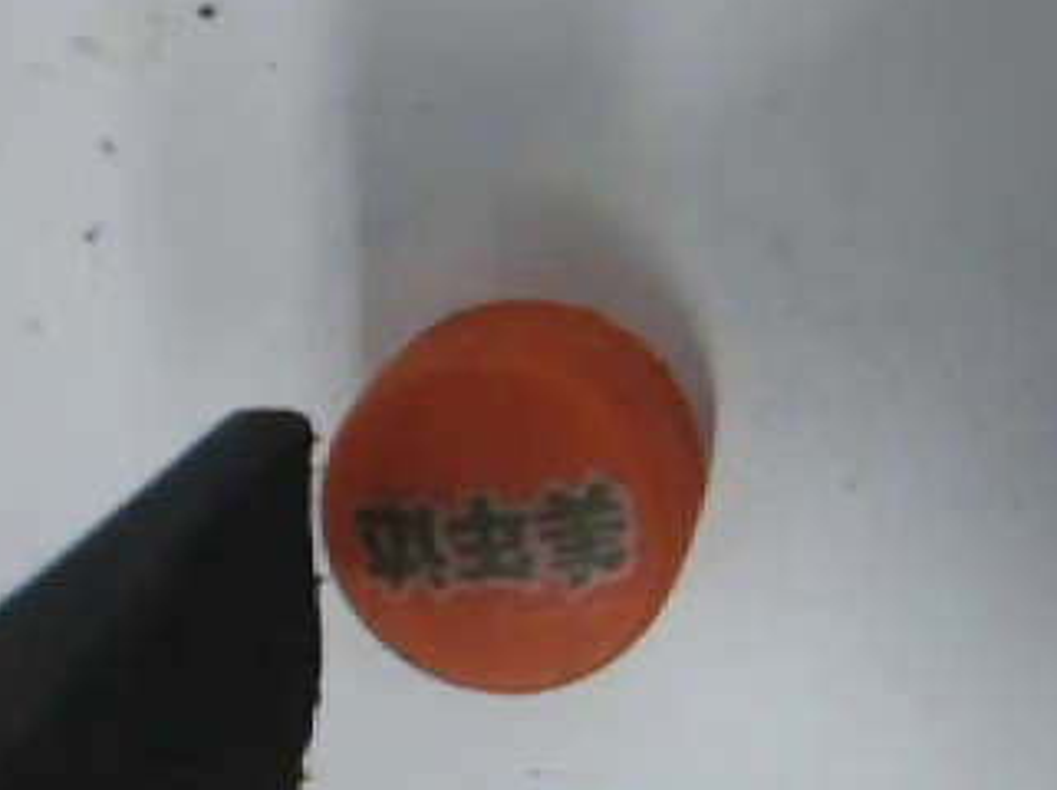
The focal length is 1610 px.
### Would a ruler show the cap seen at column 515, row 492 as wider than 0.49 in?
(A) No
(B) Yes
B

